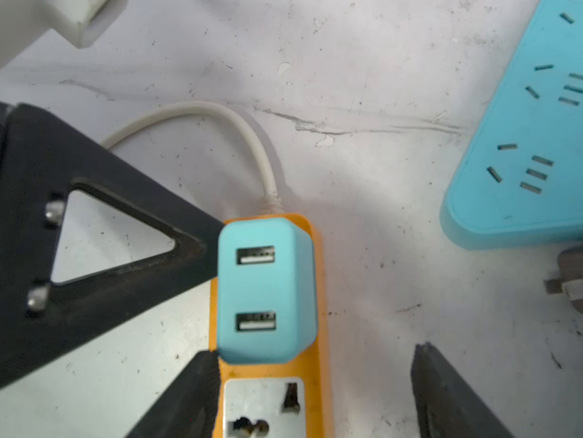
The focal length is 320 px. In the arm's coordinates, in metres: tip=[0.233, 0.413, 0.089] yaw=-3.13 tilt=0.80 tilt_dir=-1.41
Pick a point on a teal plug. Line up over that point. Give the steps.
Teal plug: pixel (266, 258)
Going straight down, the gripper lands at: (324, 343)
Error right in the image ≈ -0.013 m
Error up in the image ≈ 0.029 m
Image right, in the arm's axes = (cos(yaw), sin(yaw)) = (cos(-3.13), sin(-3.13)) = (-1.000, -0.012)
Image up, in the arm's axes = (-sin(yaw), cos(yaw)) = (0.012, -1.000)
Move = error right × image right + error up × image up = -0.013 × (-1.000, -0.012) + 0.029 × (0.012, -1.000) = (0.013, -0.029) m
Goal = tip + move = (0.233, 0.413) + (0.013, -0.029) = (0.246, 0.384) m
Length of the move = √(0.013² + (-0.029)²) = 0.032 m
Lined up already (within 0.02 m)? 0.032 ≥ 0.02, so no
